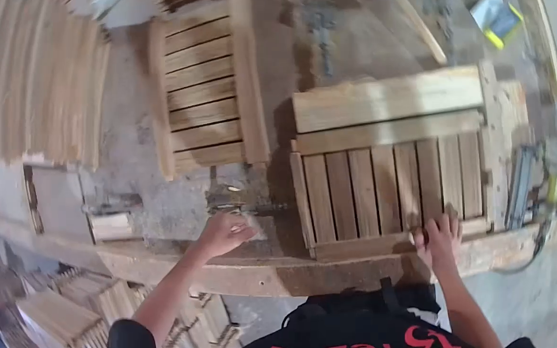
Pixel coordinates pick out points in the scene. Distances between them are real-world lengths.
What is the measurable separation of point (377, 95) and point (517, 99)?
13.66 inches

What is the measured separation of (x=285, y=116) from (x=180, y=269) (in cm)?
41.2

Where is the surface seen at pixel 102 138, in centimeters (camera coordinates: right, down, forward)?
(-61.7, -9.4, 87.7)

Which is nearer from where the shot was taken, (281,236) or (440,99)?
(440,99)

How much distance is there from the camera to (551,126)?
1.640 ft

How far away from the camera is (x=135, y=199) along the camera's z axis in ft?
2.913

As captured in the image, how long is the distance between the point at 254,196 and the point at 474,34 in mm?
684

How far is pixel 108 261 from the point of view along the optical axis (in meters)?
0.875

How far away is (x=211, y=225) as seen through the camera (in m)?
0.559

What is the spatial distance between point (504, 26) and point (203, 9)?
79.1cm

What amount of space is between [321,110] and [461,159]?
0.344 metres

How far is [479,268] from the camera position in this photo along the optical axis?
22.70 inches

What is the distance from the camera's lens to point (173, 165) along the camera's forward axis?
755 millimetres

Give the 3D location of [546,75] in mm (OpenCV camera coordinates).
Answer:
(672, -236, 477)

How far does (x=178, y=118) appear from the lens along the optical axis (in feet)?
2.343

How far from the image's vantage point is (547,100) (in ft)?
1.609

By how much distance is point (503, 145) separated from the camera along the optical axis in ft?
1.703

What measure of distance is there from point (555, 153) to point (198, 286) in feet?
3.267

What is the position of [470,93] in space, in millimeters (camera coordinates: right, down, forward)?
(415, -170, 523)
